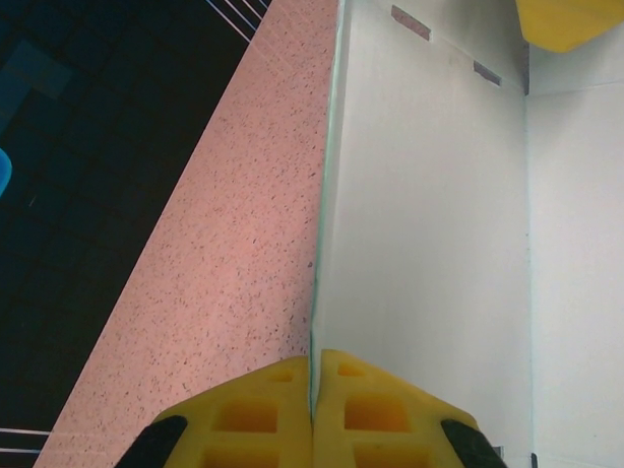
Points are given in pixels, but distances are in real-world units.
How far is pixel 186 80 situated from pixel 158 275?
0.743 ft

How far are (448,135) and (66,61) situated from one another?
0.385 metres

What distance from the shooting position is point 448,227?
14.0 cm

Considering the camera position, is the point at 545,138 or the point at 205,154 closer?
the point at 545,138

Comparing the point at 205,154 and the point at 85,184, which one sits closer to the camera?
the point at 85,184

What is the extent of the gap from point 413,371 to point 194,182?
1.208 ft

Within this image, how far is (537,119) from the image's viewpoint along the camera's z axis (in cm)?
18.4

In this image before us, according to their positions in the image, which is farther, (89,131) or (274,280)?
(89,131)

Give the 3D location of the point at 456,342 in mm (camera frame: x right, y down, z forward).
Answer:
(49, 36, 133)

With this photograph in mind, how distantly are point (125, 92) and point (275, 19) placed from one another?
204 millimetres

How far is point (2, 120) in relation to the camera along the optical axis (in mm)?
344

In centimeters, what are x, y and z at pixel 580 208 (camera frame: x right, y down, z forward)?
(11.5, -1.1, 16.8)

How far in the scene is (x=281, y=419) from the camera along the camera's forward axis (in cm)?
6.4

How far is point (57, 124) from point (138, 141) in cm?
7.7

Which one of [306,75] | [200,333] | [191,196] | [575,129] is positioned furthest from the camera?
[191,196]

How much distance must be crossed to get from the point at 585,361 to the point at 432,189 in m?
0.091

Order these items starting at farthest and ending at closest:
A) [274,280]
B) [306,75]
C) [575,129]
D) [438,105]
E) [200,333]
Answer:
[306,75] > [200,333] > [274,280] > [575,129] > [438,105]

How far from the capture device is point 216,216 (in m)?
0.375

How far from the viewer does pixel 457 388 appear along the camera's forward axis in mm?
128

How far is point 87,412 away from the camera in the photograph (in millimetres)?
374

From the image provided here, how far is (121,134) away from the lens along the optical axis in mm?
413

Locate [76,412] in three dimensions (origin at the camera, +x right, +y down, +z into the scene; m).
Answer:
(-0.234, 0.177, 0.387)

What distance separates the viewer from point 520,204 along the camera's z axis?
0.175 meters
